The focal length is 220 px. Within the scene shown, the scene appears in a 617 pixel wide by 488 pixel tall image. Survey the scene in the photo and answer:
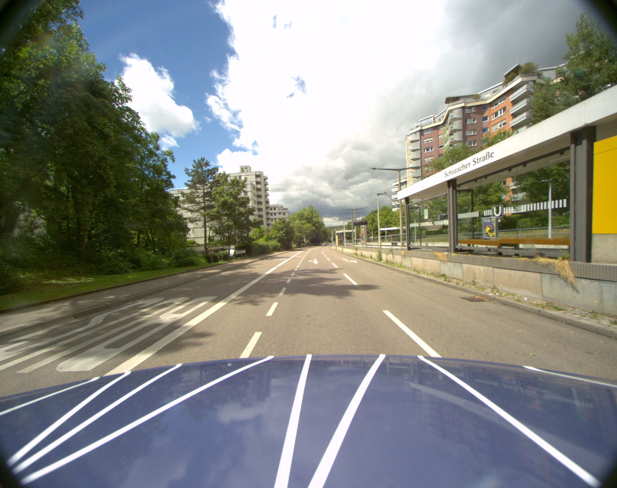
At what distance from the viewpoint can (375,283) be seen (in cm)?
857

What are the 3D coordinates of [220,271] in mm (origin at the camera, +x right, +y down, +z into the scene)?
(-5470, 1575, 13334)

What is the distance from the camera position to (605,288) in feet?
11.7

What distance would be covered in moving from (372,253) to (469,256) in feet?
34.0

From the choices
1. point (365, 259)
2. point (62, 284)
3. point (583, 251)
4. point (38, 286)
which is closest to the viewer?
point (583, 251)

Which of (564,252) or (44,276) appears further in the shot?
(44,276)

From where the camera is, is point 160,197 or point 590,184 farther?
point 160,197

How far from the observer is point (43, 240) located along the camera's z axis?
1317cm

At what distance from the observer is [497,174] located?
644cm

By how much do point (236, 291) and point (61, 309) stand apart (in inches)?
182

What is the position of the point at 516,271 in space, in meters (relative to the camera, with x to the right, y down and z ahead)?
(4.89, 0.60, 5.13)

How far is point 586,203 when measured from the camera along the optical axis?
382 centimetres

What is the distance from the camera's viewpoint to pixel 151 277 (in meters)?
11.0

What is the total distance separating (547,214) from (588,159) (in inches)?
45.6

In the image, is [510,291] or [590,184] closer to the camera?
[590,184]

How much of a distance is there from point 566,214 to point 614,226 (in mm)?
780

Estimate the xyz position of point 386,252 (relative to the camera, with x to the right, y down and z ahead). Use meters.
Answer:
(5.02, 0.42, 14.23)

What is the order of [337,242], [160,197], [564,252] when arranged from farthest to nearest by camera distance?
[337,242]
[160,197]
[564,252]

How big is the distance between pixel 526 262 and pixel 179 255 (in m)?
20.4

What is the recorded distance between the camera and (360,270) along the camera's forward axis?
12577 millimetres

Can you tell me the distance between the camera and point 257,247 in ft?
95.8

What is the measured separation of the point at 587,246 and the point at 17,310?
498 inches

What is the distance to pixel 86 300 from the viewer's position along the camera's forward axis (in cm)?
684
